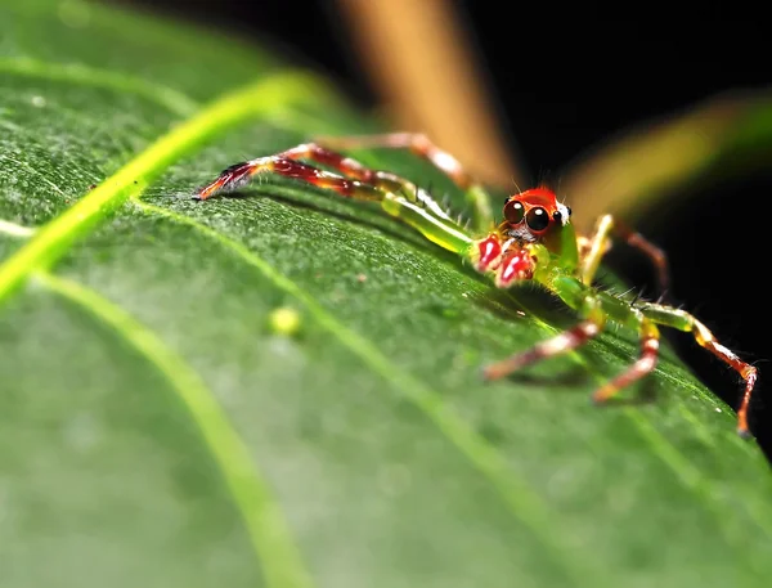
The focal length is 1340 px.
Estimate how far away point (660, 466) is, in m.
0.029
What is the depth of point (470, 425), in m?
0.028
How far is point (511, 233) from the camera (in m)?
0.037
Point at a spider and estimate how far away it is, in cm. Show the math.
Location: (503, 248)
Opposite edges: (237, 164), (754, 372)
Size in pixels = √((754 - 237)² + (372 - 164)²) = 557 px
Actual size ≈ 1.5 cm
Distance from the camera = focal length · actual size / size in pixels = 1340 · 1.5 / 557 = 3.6 cm
